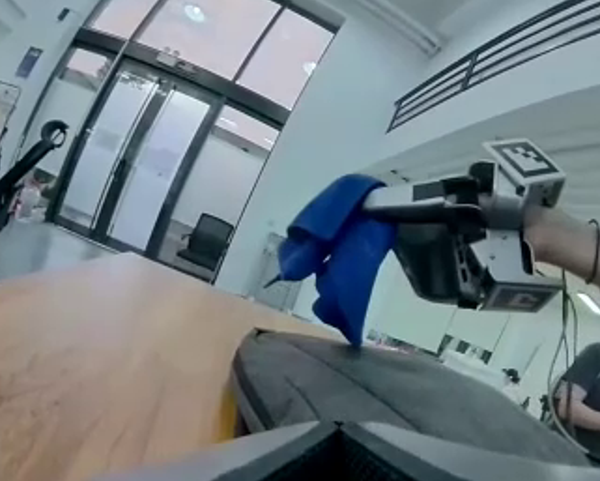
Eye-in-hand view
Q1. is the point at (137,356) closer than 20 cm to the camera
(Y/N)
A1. N

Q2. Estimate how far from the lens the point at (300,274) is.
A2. 27.0 cm

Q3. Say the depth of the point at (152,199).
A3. 380.2 cm

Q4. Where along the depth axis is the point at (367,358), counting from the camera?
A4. 26.4 cm

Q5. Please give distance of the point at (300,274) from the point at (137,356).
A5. 25.0 cm

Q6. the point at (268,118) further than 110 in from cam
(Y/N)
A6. Y

